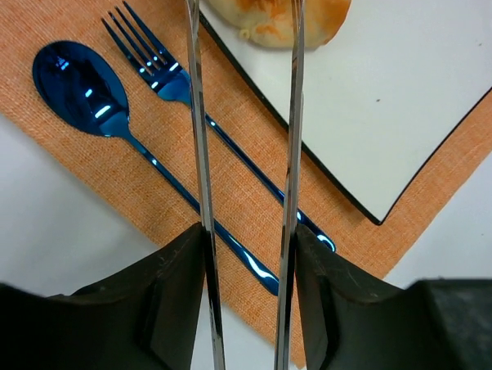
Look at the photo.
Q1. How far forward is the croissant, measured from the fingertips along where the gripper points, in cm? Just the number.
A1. 12.1

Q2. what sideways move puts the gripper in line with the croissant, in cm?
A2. right by 0.7

